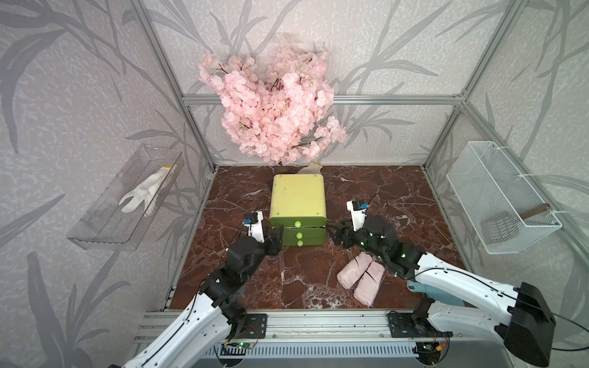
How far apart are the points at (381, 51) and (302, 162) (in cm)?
65.2
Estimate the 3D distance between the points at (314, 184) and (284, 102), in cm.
31.4
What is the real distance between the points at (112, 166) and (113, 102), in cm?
18.4
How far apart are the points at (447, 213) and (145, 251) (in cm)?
127.8
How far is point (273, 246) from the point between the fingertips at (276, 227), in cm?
11.0
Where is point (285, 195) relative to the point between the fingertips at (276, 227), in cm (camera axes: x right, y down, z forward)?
2.3, -10.2, 6.4
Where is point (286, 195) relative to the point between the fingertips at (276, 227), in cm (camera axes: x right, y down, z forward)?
2.6, -10.3, 6.4
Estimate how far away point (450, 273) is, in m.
0.500
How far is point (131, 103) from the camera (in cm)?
72.4
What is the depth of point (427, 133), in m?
1.122
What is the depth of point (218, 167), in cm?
124.0
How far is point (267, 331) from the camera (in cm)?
74.3
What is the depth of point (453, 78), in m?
0.910
